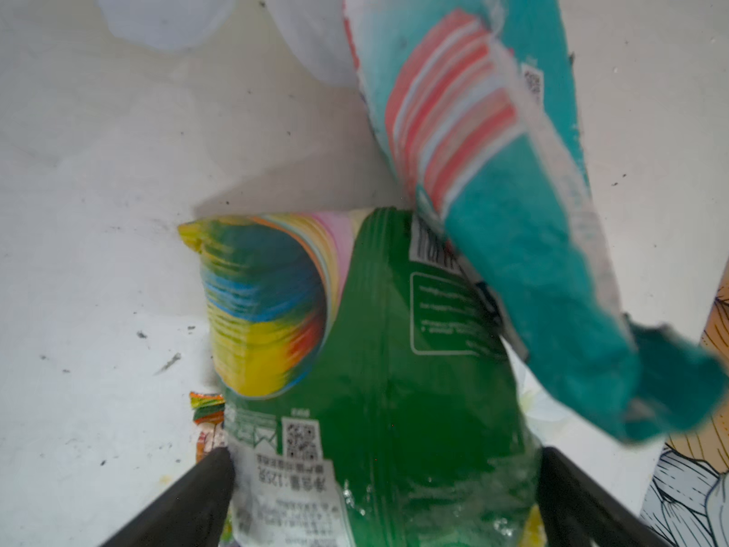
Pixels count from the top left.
**Question:** Check whether the surface at column 387, row 62 lies at a greater depth than the surface at column 688, row 447.
**Answer:** No.

**Question:** quick check: the surface at column 701, row 106 or the surface at column 422, row 333 closer to cam? Tell me briefly.
**Answer:** The surface at column 422, row 333.

**Question:** Depth reading at the surface at column 616, row 115? Answer in a sentence.
**Answer:** It's roughly 0.162 meters from the lens.

**Question:** Compute the depth of the surface at column 21, row 264 in camera coordinates. Tell me briefly.
**Answer:** 0.110 meters, roughly.

**Question:** Depth of the surface at column 655, row 232 from the viewer? Answer in a sentence.
**Answer:** I'd say 0.186 meters.

